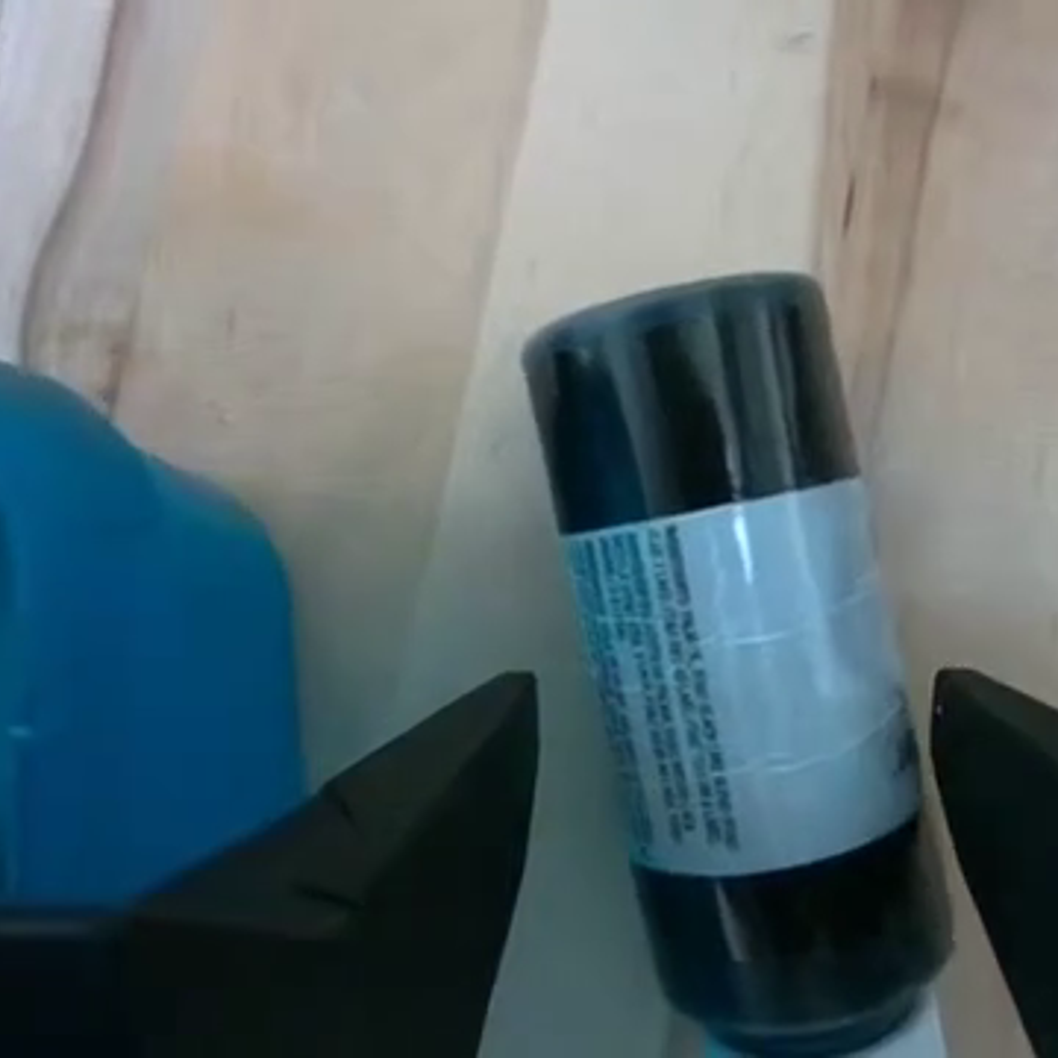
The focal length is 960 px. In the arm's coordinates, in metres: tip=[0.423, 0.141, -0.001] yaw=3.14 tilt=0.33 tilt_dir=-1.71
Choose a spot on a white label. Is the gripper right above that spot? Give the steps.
White label: at (727, 592)
Spot straight below the gripper: (742, 703)
Offset right in the picture: about -0.004 m
Offset up in the picture: about 0.015 m
Picture right, in the arm's axes = (cos(yaw), sin(yaw)) = (cos(3.14), sin(3.14)) = (-1.000, 0.002)
Picture up, in the arm's axes = (-sin(yaw), cos(yaw)) = (-0.002, -1.000)
Move = offset right * picture right + offset up * picture up = -0.004 * (-1.000, 0.002) + 0.015 * (-0.002, -1.000) = (0.004, -0.015) m
Target = tip + move = (0.423, 0.141) + (0.004, -0.015) = (0.427, 0.126) m
Distance to move = sqrt(0.004^2 + (-0.015)^2) = 0.016 m
Lined up (within 0.02 m)? 0.016 < 0.02, so yes
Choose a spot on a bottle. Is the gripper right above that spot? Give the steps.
Bottle: at (683, 377)
Spot straight below the gripper: (742, 703)
Offset right in the picture: about -0.008 m
Offset up in the picture: about 0.035 m
Picture right, in the arm's axes = (cos(yaw), sin(yaw)) = (cos(3.14), sin(3.14)) = (-1.000, 0.002)
Picture up, in the arm's axes = (-sin(yaw), cos(yaw)) = (-0.002, -1.000)
Move = offset right * picture right + offset up * picture up = -0.008 * (-1.000, 0.002) + 0.035 * (-0.002, -1.000) = (0.008, -0.035) m
Target = tip + move = (0.423, 0.141) + (0.008, -0.035) = (0.431, 0.106) m
Distance to move = sqrt(0.008^2 + (-0.035)^2) = 0.036 m
Lined up (within 0.02 m)? 0.036 >= 0.02, so no
